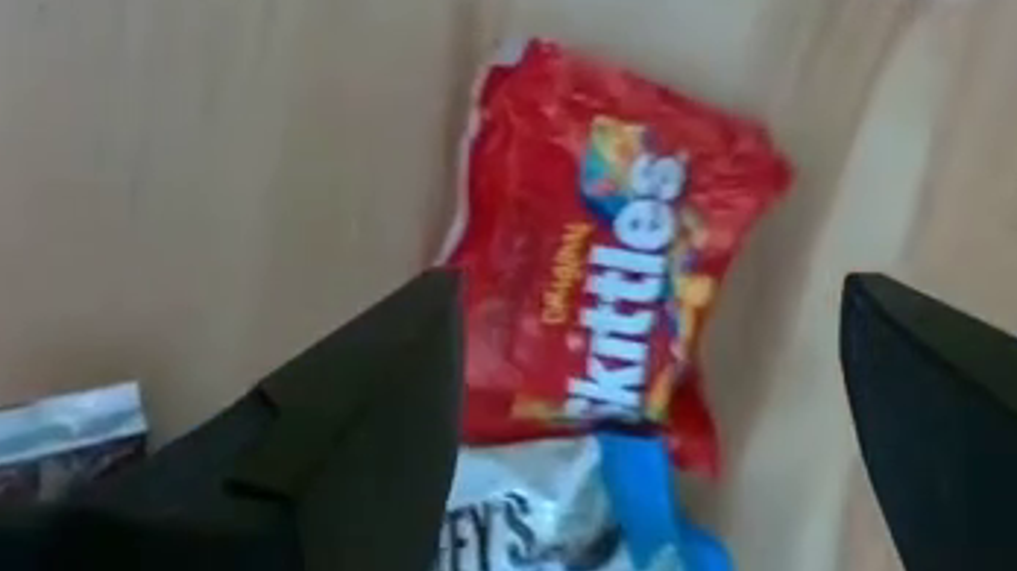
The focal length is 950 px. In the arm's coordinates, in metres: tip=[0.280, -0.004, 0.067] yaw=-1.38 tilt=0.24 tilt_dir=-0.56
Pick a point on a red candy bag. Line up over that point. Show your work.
Red candy bag: at (625, 180)
Going straight down, the gripper lands at: (570, 192)
Error right in the image ≈ 0.010 m
Error up in the image ≈ 0.002 m
Image right, in the arm's axes = (cos(yaw), sin(yaw)) = (cos(-1.38), sin(-1.38)) = (0.190, -0.982)
Image up, in the arm's axes = (-sin(yaw), cos(yaw)) = (0.982, 0.190)
Move = error right × image right + error up × image up = 0.010 × (0.190, -0.982) + 0.002 × (0.982, 0.190) = (0.004, -0.009) m
New position = tip + move = (0.280, -0.004) + (0.004, -0.009) = (0.284, -0.013) m
Length of the move = √(0.004² + (-0.009)²) = 0.010 m
Lined up to begin with (within 0.02 m)? 0.010 < 0.02, so yes
